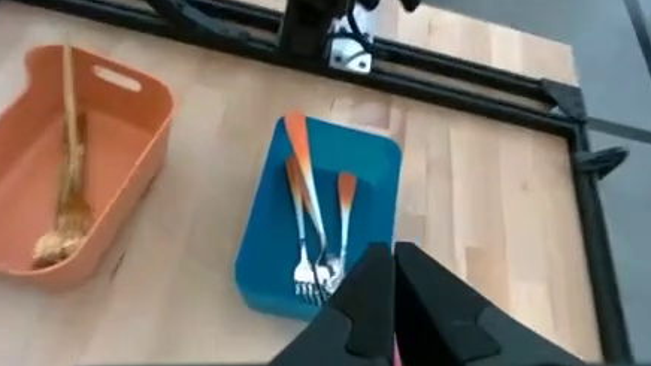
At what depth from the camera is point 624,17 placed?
2415mm

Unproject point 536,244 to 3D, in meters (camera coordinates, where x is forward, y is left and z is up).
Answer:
(0.533, -0.236, -0.069)

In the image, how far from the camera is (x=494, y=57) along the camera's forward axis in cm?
68.4

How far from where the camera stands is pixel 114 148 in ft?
1.593

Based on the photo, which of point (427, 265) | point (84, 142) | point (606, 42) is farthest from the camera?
point (606, 42)

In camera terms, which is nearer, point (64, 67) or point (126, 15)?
point (64, 67)

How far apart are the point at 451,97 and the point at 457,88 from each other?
18 millimetres

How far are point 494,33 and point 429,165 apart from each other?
28.3 cm

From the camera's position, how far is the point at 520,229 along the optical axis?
539mm

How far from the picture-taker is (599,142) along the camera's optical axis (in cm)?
187.1

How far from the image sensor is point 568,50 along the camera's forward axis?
72.9cm

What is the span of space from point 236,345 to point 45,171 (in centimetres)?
24.7

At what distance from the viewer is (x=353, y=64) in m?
0.591

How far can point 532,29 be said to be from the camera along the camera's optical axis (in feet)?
7.160

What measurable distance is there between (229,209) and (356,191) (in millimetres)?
135

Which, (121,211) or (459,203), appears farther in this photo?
(459,203)

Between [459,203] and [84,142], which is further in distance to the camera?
[459,203]

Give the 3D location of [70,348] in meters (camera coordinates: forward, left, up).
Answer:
(0.391, 0.205, -0.134)

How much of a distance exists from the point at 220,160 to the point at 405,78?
0.252m

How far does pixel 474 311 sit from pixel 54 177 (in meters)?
0.482

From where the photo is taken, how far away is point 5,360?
37.8 centimetres

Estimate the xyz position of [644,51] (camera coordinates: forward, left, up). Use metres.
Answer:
(2.281, -1.531, 0.630)

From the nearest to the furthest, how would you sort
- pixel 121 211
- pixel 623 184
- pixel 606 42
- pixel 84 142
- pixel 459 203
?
pixel 121 211, pixel 84 142, pixel 459 203, pixel 623 184, pixel 606 42
